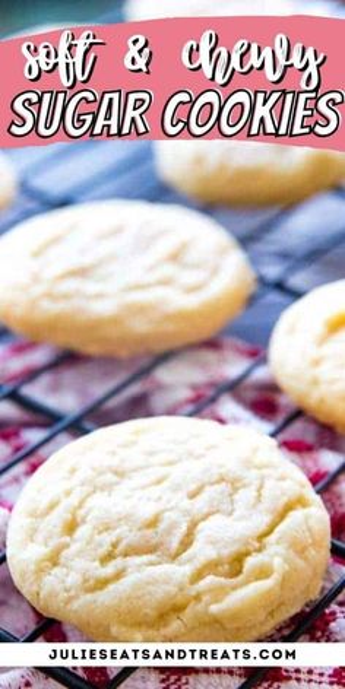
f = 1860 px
How long is the round sugar cookie located at (168, 534)?
around 74 mm

Could you estimate how far the round sugar cookie located at (168, 534) is from the camera?
around 434 mm

